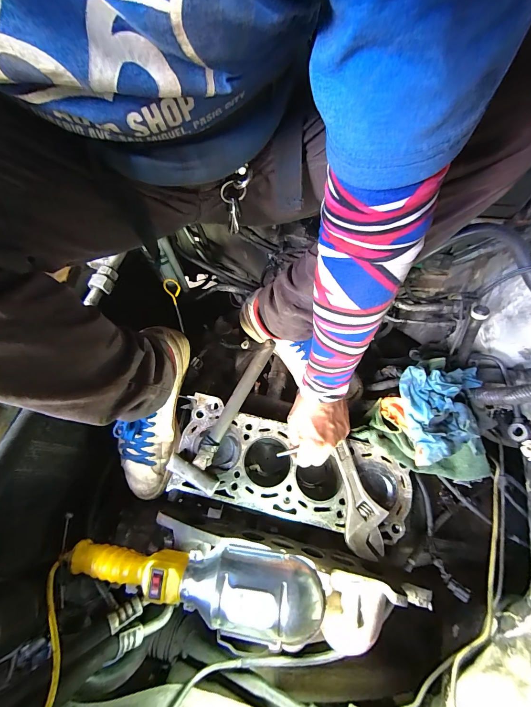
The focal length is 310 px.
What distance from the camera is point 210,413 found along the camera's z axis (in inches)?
20.17

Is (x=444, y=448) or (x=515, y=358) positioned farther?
(x=515, y=358)

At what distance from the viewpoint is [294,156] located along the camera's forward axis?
0.316m

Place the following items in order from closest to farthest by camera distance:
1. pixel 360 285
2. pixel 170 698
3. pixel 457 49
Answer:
pixel 457 49, pixel 360 285, pixel 170 698

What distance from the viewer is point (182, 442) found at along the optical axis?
501mm

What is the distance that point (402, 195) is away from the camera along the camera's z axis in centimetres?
20.1

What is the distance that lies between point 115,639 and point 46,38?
1.838 ft

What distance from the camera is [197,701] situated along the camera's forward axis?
0.438 m

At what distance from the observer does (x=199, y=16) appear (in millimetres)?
153

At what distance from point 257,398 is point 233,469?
0.484 feet

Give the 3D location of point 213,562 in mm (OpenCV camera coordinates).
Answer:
(-62, 246, 360)

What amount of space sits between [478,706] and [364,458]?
1.102 ft

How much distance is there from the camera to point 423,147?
0.173m

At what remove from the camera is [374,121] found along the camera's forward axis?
167 mm

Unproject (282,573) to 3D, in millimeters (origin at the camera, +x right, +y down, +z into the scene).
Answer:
(20, 251, 347)

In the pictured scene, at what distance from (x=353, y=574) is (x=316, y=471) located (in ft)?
0.672

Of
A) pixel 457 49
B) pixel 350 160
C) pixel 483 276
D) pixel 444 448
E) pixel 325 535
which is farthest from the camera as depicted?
pixel 325 535

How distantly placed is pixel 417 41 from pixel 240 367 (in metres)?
0.519

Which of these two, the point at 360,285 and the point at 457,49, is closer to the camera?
the point at 457,49

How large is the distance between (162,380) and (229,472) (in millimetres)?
184

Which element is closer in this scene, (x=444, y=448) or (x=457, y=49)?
(x=457, y=49)

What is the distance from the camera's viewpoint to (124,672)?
0.409 metres

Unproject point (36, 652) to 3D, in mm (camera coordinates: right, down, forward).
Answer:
(-260, 340, 349)
